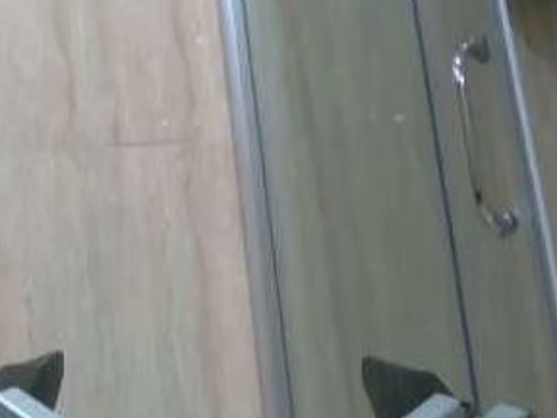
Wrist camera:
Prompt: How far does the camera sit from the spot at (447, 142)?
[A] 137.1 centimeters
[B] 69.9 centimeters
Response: B

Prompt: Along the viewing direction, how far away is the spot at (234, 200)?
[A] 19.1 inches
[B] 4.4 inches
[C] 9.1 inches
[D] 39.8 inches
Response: D

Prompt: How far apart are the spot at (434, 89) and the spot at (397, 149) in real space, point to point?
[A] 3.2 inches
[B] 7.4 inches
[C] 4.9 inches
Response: A

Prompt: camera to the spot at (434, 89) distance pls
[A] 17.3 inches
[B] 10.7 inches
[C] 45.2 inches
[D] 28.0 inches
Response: D

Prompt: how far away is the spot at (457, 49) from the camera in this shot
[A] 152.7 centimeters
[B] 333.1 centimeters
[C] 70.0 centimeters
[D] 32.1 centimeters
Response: C

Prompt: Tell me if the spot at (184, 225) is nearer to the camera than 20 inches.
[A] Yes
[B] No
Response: B

